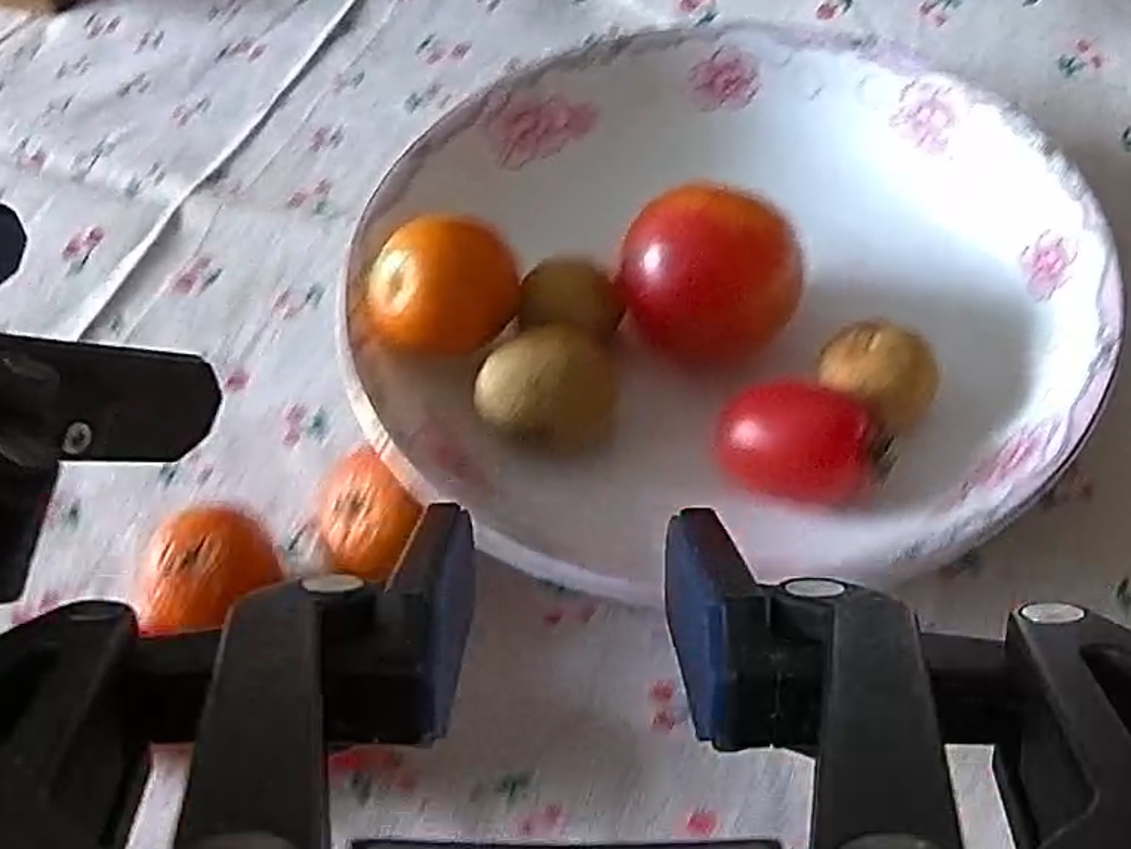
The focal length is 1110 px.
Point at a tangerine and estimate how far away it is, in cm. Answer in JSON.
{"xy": [443, 283], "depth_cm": 24.0}
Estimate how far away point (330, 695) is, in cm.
9.3
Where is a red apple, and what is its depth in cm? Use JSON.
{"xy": [709, 273], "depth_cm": 24.1}
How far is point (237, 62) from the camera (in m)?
0.39
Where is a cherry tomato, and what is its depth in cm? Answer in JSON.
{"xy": [798, 439], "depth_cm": 22.0}
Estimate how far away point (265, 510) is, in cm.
25.3
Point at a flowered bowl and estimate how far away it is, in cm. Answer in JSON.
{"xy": [1076, 199], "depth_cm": 25.0}
